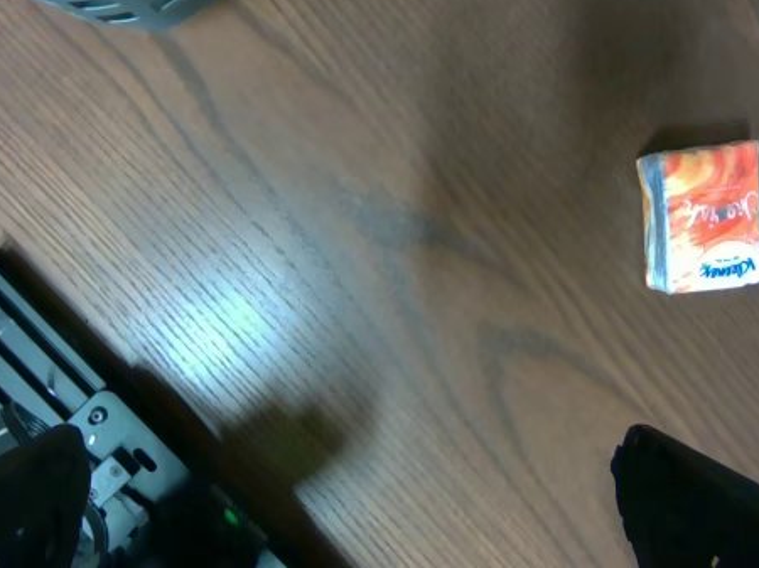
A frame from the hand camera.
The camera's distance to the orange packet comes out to 26.9 cm.
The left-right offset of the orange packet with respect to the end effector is 17.5 cm right.
